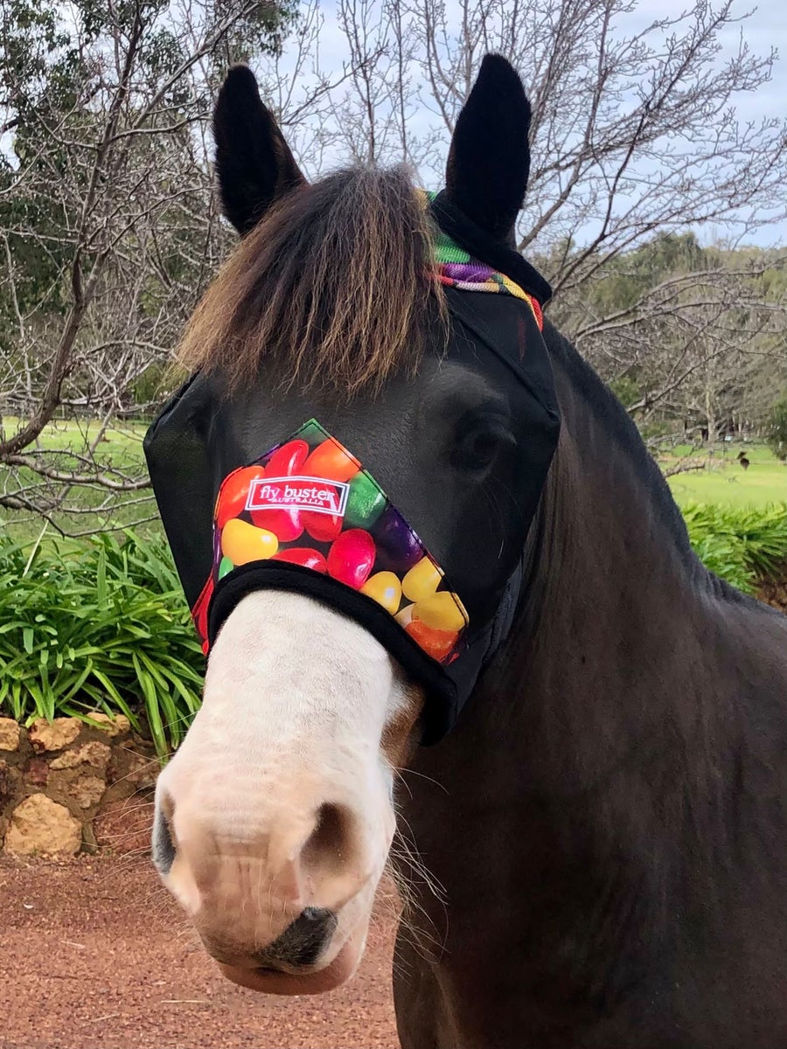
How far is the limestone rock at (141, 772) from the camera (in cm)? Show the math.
Opposite edges: (128, 772), (160, 772)
Physical size: about 18.5 cm
Apparent size = 160 - 128 = 32 px
Focal length: about 870 px
Depth = focal length * physical size / apparent size = 870 * 18.5 / 32 = 503.0 cm
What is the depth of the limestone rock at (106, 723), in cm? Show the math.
Opposite edges: (86, 723), (131, 728)
Physical size: about 26.9 cm
Apparent size = sqrt((131 - 86)^2 + (728 - 723)^2) = 45 px
Depth = focal length * physical size / apparent size = 870 * 26.9 / 45 = 520.1 cm
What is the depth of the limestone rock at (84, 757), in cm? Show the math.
Opposite edges: (50, 762), (109, 761)
Physical size: about 34.5 cm
Apparent size = sqrt((109 - 50)^2 + (762 - 761)^2) = 59 px
Depth = focal length * physical size / apparent size = 870 * 34.5 / 59 = 508.7 cm
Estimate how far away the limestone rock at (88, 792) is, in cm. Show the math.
Opposite edges: (77, 804), (103, 779)
Physical size: about 21.0 cm
Apparent size = sqrt((103 - 77)^2 + (804 - 779)^2) = 36 px
Depth = focal length * physical size / apparent size = 870 * 21.0 / 36 = 507.5 cm
